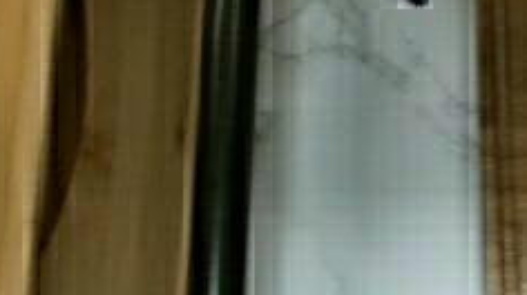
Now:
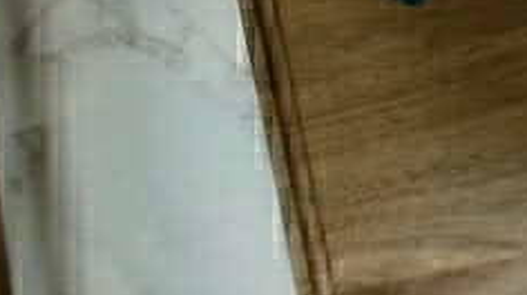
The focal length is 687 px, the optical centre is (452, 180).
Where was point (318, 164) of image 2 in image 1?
[522, 196]
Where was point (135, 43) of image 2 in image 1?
[367, 60]
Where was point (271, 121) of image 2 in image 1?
[487, 152]
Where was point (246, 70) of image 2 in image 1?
[466, 104]
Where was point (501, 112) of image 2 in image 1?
out of view
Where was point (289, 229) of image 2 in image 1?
[487, 246]
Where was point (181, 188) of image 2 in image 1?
[385, 194]
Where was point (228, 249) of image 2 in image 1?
[418, 255]
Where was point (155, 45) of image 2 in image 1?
[384, 66]
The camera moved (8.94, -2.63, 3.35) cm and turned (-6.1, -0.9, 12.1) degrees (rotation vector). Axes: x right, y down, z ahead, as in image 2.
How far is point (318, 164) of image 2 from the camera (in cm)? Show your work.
In image 1: (522, 196)
Lens distortion: small
With the camera's turn undone = (522, 196) rotated by (6.1, 0.9, -12.1) degrees = (527, 107)
Disparity in x = 527 - 318 = 209 px
Pixels from centre = 527 - 452 = 75 px
Depth = (focal length * move right - pixels from centre * move ahead) / disparity = (687 * 8.94 - 75 * 3.35) / 209 = (6141.78 - 251.25) / 209 = 5890.53 / 209 = 28.2 cm
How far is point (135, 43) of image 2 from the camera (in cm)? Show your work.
In image 1: (367, 60)
Lens distortion: small
With the camera's turn undone = (367, 60) rotated by (6.1, 0.9, -12.1) degrees = (344, 4)
Disparity in x = 344 - 135 = 209 px
Pixels from centre = 344 - 452 = -108 px
Depth = (focal length * move right - pixels from centre * move ahead) / disparity = (687 * 8.94 - (-108) * 3.35) / 209 = (6141.78 - (-361.8)) / 209 = 6503.58 / 209 = 31.1 cm
